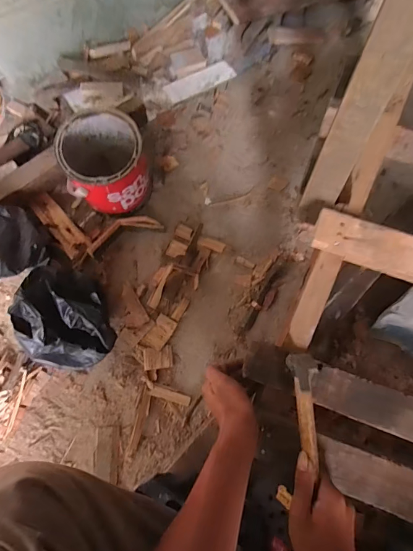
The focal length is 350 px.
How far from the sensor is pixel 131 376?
0.642m

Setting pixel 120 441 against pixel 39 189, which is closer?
pixel 120 441

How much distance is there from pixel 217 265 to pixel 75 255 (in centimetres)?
28.1

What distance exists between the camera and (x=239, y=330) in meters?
0.666

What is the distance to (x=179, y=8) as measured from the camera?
0.902 metres

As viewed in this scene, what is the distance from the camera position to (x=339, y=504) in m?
0.404

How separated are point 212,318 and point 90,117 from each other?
0.437 meters

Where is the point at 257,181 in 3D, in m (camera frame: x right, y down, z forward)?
(0.113, -0.208, 0.777)

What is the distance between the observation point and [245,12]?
0.873 metres

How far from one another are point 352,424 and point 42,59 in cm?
103.5

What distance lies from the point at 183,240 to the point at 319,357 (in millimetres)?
345

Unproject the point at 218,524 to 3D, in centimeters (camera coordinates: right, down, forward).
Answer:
(1.2, 24.6, 34.7)

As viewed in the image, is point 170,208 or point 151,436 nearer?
point 151,436

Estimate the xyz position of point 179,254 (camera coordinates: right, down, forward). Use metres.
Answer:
(-0.055, -0.042, 0.712)

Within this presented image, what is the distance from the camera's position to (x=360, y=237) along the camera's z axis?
520 millimetres

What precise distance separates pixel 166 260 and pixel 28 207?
0.308m

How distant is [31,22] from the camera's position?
2.629 ft

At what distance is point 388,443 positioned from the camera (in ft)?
1.954

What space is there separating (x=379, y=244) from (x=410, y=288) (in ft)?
0.565

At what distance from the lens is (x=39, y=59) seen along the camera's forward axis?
0.829m

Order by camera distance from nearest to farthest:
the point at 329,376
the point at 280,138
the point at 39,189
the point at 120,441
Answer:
the point at 329,376
the point at 120,441
the point at 39,189
the point at 280,138

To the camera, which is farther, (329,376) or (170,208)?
(170,208)

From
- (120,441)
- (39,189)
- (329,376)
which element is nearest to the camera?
(329,376)
